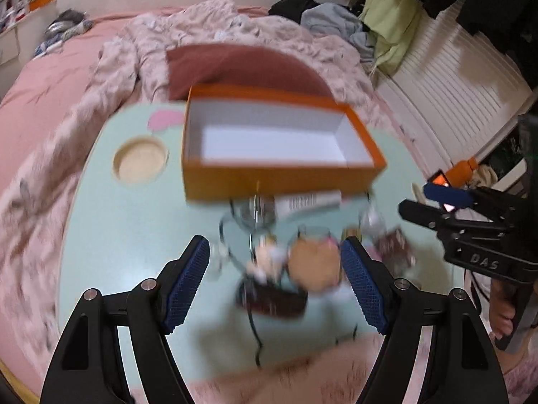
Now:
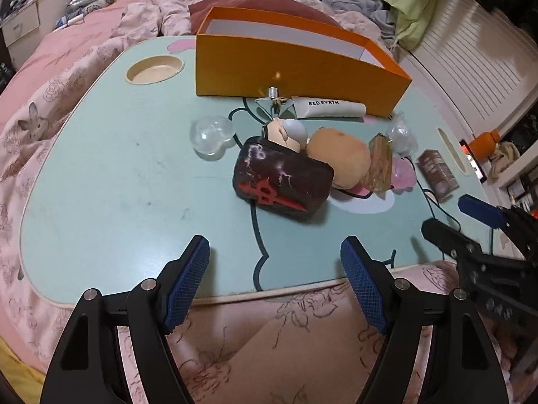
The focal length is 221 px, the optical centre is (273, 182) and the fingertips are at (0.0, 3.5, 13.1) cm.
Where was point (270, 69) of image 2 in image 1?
[253, 180]
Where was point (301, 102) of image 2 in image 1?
[282, 205]
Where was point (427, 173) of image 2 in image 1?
[391, 253]
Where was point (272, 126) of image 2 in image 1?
[260, 254]
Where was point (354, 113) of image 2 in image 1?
[330, 205]
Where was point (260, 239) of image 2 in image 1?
[257, 336]
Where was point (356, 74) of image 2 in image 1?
[333, 170]
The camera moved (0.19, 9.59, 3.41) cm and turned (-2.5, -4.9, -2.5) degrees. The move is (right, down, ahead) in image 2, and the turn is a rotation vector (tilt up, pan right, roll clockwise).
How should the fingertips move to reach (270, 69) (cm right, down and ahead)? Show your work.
Same point in image 1: (253, 180)
Lens distortion: too large to triangulate
Depth ≈ 19.0 cm
Right of the camera ≈ -0.2 cm
Down from the camera ≈ -10.7 cm
Offset = (right, down, depth) − fingertips = (-0.2, -10.7, 19.0) − (0.0, 3.5, 13.1) = (-0.2, -14.2, 5.9) cm
Between the fingers? no
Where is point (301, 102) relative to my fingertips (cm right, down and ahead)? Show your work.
Same point in image 1: (282, 205)
Lens distortion: small
Without the rotation = (282, 205) rotated by (2.5, 4.9, 2.5) degrees = (300, 196)
Parallax in y = 196 − 102 = 94 px
Pixels from centre = 196 − 182 = 14 px
Depth = (focal length × move down − pixels from centre × move ahead) ÷ parallax = (221 × 9.59 − 14 × 3.41) ÷ 94 = (2119.39 − 47.74) ÷ 94 = 2071.65 ÷ 94 = 22.0 cm
Right of the camera ≈ 2.9 cm
Down from the camera ≈ -8.3 cm
Offset = (right, down, depth) − fingertips = (2.9, -8.3, 22.0) − (0.0, 3.5, 13.1) = (2.9, -11.8, 8.9) cm
Between the fingers? no
